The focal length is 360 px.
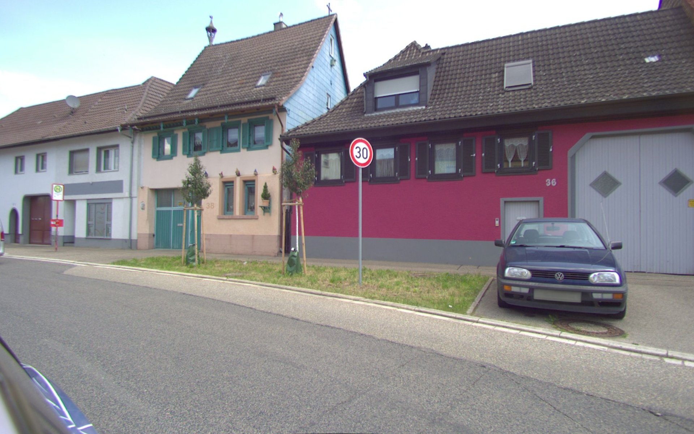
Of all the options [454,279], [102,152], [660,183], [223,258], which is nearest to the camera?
[454,279]

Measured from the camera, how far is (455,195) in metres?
11.4

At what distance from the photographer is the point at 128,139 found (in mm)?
18299

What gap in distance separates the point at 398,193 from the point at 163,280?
7.50 meters

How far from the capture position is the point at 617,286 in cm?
466

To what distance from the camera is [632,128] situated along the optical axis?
31.2ft

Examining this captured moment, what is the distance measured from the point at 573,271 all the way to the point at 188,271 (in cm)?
922

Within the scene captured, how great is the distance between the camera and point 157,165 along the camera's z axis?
57.7ft

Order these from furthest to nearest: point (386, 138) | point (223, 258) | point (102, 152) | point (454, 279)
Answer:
point (102, 152) → point (223, 258) → point (386, 138) → point (454, 279)

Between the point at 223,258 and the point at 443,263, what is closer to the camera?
the point at 443,263

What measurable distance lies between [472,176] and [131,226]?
16.2 metres

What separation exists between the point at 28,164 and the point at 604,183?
95.9 feet

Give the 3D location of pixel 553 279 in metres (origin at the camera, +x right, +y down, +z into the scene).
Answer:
(2.85, 0.83, 4.86)

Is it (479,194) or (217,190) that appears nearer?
(479,194)

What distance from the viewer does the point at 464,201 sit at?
37.0 ft

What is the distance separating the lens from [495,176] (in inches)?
430

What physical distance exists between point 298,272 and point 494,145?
691cm

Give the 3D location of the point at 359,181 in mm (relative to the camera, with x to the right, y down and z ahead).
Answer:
(641, -1181, 12740)

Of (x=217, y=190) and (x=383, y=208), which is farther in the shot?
(x=217, y=190)

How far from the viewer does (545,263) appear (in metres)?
5.02

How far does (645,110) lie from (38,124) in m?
31.9

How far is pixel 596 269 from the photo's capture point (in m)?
4.68

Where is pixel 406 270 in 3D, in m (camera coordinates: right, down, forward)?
(1.88, 1.53, 10.40)
